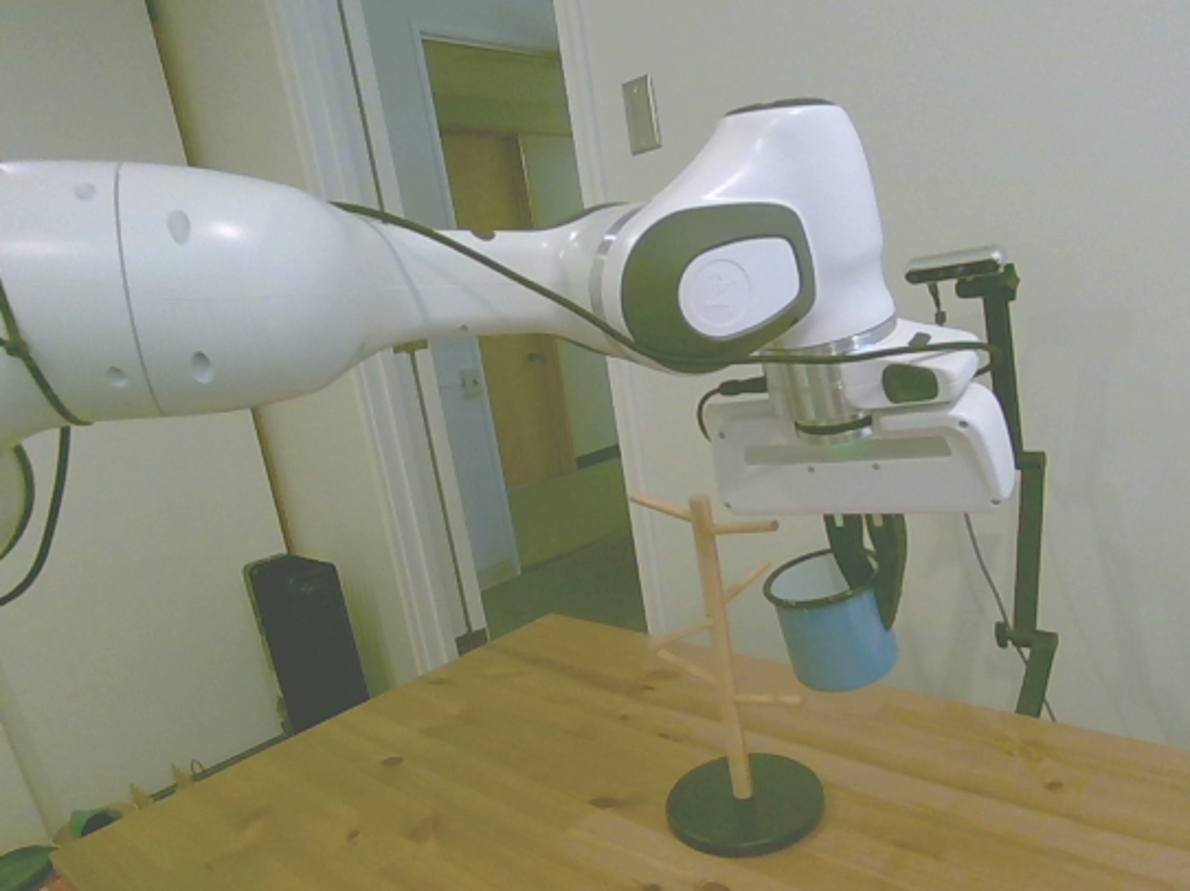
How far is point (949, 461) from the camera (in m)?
0.525
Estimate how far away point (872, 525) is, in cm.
58.2
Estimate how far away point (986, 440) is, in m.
0.503
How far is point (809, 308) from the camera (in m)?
0.482
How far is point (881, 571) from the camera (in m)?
0.597
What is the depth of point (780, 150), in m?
0.459
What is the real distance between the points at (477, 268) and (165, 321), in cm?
19.6
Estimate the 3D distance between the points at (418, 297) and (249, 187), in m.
0.126
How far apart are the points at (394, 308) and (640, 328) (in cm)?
13.7
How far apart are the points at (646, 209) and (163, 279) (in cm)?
23.3
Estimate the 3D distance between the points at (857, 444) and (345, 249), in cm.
31.8
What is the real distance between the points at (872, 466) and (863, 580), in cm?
9.5
